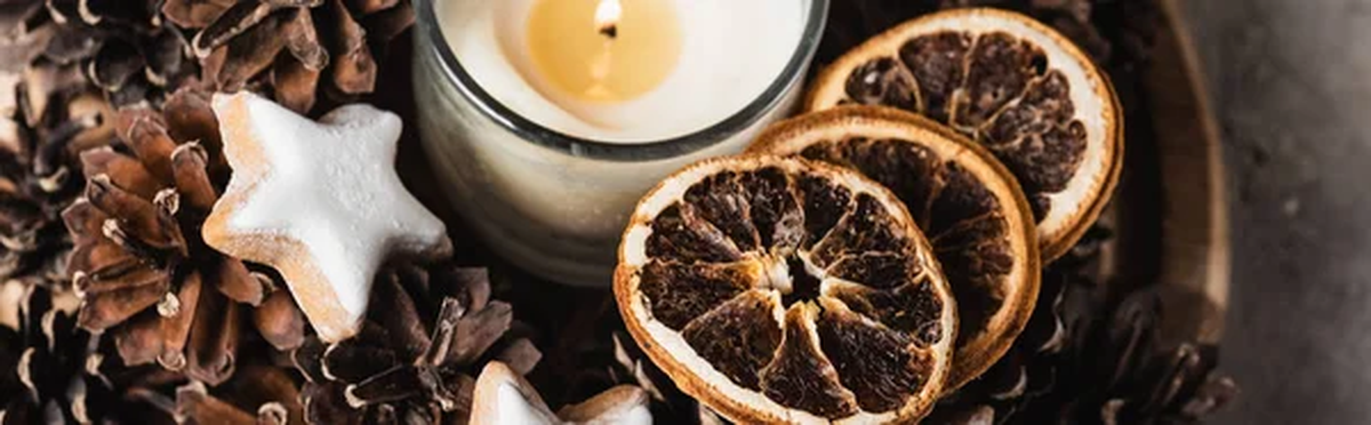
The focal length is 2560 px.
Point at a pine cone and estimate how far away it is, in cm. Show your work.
Pixel: (167, 250)
Endpoints: (126, 108), (209, 382)
Size in the image = sqrt((209 - 126)^2 + (382 - 108)^2) = 286 px
Actual size: about 5.3 cm
Depth = focal length * actual size / size in the image = 2560 * 5.3 / 286 = 47.4 cm
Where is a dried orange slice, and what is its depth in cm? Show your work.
Pixel: (940, 211)
Endpoints: (844, 108), (1029, 314)
Size in the image = sqrt((1029 - 844)^2 + (314 - 108)^2) = 277 px
Actual size: about 5.1 cm
Depth = focal length * actual size / size in the image = 2560 * 5.1 / 277 = 47.1 cm
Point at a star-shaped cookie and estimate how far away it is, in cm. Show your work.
Pixel: (318, 204)
Endpoints: (225, 94), (375, 273)
Size in the image = sqrt((375 - 225)^2 + (273 - 94)^2) = 234 px
Actual size: about 4.2 cm
Depth = focal length * actual size / size in the image = 2560 * 4.2 / 234 = 45.9 cm
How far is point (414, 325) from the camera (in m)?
0.469
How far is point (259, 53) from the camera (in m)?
0.477
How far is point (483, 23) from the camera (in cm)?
48.6
